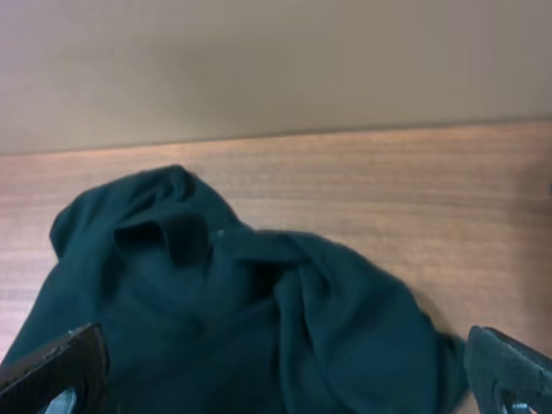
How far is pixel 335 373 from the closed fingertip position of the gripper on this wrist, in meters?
0.188

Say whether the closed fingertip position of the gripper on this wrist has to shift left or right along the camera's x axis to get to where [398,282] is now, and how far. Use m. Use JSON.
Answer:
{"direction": "right", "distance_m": 0.090}

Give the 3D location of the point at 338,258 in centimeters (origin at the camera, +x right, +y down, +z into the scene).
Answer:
(4.9, 4.0, 29.0)

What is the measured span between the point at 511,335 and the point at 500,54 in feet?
0.744

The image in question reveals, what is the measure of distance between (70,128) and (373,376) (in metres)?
0.528

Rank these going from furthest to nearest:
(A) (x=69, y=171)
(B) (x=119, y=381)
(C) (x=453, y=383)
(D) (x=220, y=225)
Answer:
(A) (x=69, y=171), (D) (x=220, y=225), (B) (x=119, y=381), (C) (x=453, y=383)

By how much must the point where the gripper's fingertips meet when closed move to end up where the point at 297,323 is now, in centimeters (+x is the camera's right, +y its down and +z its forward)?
(1.2, 5.4, 18.8)

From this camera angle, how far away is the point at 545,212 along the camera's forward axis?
0.303 meters

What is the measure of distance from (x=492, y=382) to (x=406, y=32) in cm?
29.9

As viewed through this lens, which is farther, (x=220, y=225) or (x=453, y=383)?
(x=220, y=225)

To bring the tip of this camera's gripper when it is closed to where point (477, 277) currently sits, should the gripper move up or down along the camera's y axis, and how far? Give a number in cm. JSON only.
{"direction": "down", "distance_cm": 2.2}

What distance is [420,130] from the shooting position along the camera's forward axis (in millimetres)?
397

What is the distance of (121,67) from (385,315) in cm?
37.7

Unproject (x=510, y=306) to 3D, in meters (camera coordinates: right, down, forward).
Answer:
(0.177, 0.075, 0.271)

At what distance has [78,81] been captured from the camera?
18.02 inches

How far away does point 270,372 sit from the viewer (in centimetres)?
28.3

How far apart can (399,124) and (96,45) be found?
336mm

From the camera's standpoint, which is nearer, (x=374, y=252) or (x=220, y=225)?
(x=374, y=252)

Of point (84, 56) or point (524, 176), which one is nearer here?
point (524, 176)

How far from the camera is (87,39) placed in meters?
0.396

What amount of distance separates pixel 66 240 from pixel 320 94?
34.2 cm

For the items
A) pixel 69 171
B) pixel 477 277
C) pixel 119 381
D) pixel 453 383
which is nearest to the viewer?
pixel 453 383

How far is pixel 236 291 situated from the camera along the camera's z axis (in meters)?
0.322

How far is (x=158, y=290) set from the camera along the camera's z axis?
38.1cm

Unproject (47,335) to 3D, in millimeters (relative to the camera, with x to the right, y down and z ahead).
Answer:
(-224, 126, 375)

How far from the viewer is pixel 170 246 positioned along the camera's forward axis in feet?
1.179

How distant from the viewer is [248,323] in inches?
12.20
